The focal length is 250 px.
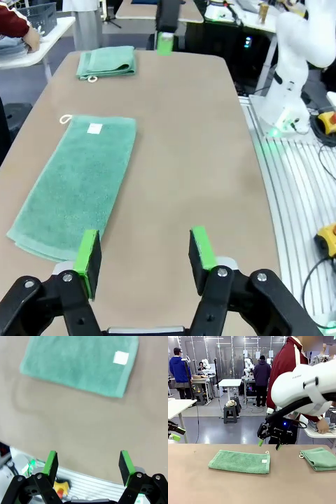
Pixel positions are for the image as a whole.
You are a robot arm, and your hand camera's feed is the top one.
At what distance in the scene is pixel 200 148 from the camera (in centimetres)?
58.3

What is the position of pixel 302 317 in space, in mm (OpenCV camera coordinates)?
(50, 53, 72)

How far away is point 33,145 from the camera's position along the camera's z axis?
550 millimetres

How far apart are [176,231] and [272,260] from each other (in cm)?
19.0

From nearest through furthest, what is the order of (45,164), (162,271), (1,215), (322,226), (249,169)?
(162,271) < (1,215) < (45,164) < (249,169) < (322,226)

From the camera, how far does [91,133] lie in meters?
0.58

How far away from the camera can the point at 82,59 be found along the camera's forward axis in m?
0.80

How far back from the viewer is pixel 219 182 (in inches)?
20.72

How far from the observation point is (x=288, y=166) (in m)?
0.77

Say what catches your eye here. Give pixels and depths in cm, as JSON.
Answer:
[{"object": "white side table", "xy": [54, 33], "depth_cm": 102.1}]

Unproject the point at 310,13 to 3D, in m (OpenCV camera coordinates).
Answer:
(0.396, -0.414, 0.515)

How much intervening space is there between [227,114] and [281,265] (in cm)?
42.0

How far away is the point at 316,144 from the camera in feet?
2.79

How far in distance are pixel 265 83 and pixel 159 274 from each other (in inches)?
94.78

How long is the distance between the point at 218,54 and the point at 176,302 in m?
1.87

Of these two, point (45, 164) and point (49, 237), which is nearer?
point (49, 237)

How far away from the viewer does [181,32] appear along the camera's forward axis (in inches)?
109.64

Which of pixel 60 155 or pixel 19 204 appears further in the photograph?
pixel 60 155
